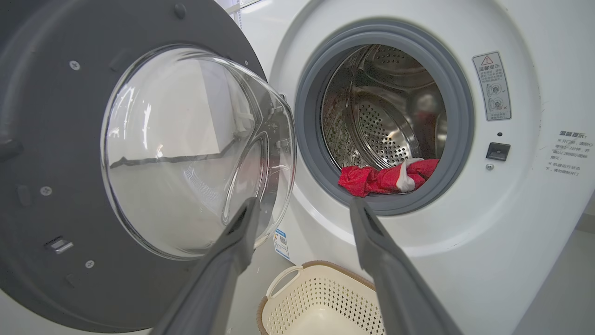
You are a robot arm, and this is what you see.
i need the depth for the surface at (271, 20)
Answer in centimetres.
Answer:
Roughly 43.9 cm from the viewpoint.
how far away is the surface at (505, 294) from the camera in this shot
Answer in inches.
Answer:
I'd say 12.6 in.
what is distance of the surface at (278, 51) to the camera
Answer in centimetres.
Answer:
45.7 cm from the camera.
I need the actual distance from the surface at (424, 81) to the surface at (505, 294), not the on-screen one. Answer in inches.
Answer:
Roughly 21.0 in.
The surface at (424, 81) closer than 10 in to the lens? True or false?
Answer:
False
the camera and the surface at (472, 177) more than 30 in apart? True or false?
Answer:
False
